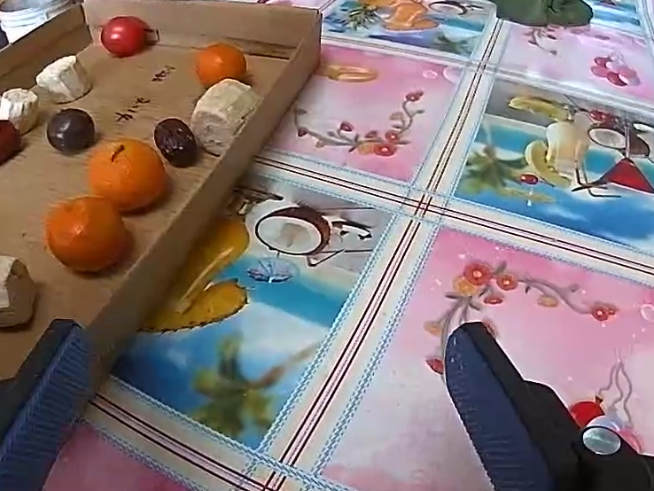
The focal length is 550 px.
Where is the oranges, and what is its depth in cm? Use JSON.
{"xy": [106, 206], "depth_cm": 22.0}
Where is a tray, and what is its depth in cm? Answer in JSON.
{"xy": [221, 180], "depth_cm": 23.7}
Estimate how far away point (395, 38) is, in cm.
38.7
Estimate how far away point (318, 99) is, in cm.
32.8
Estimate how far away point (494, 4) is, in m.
0.445
